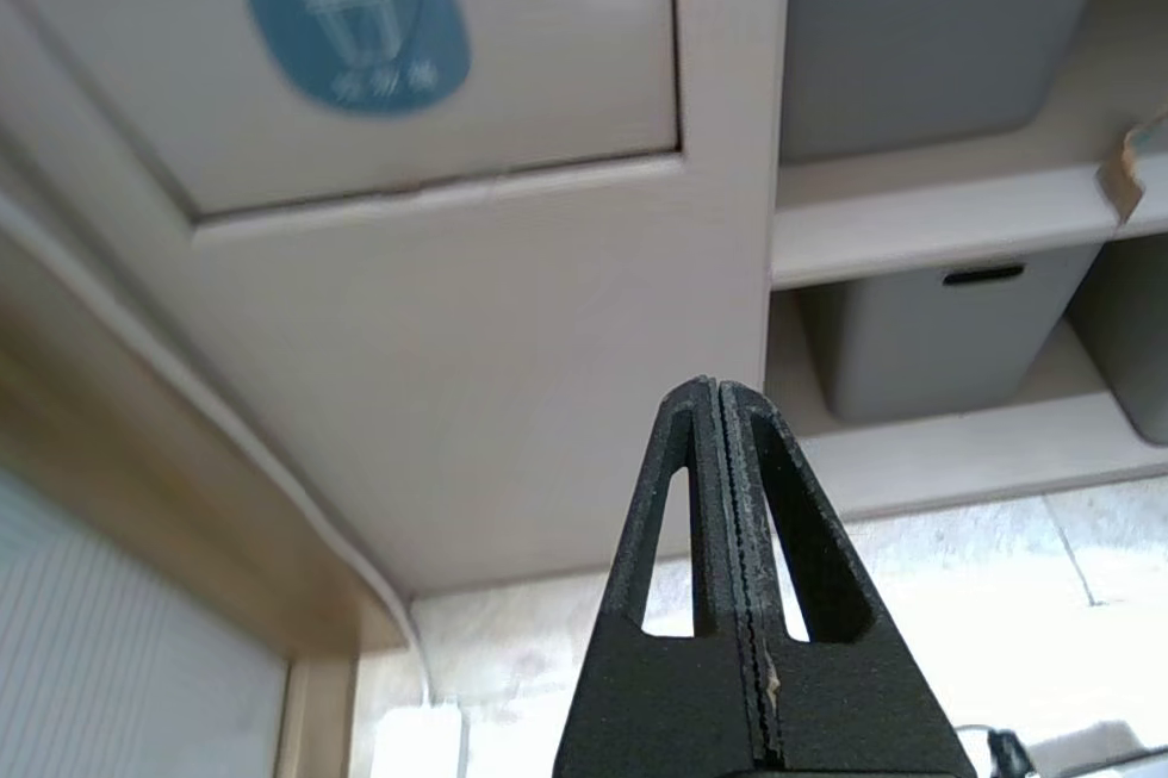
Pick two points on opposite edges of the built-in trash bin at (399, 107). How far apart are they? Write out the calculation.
Actual span ~ 30.0 cm
Endpoints: (106, 107), (676, 107)
Span in pixels = 676 - 106 = 570 px
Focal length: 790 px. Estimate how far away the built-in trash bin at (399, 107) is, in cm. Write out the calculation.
Depth = focal length * actual span / span in pixels = 790 * 30.0 / 570 = 41.6 cm
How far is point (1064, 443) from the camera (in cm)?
94.4
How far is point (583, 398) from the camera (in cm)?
65.3
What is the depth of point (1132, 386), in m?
0.927
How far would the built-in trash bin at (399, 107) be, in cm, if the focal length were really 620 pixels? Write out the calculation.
Depth = focal length * actual span / span in pixels = 620 * 30.0 / 570 = 32.6 cm
